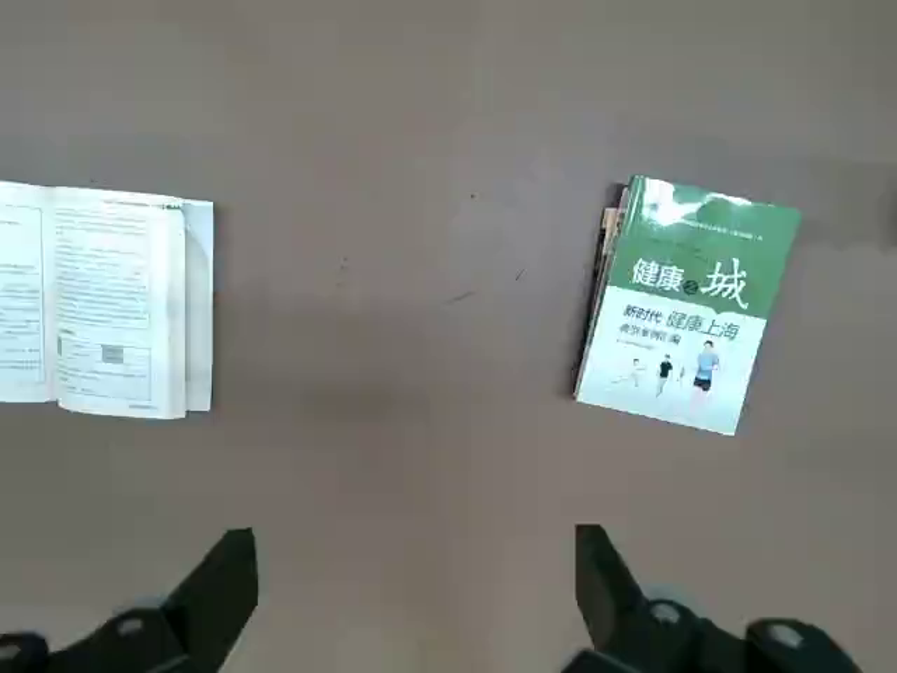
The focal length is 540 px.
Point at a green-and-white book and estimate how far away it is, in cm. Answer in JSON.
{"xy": [686, 304], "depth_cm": 55.3}
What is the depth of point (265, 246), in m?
0.598
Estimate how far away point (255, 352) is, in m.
0.617
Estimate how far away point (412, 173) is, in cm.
58.2
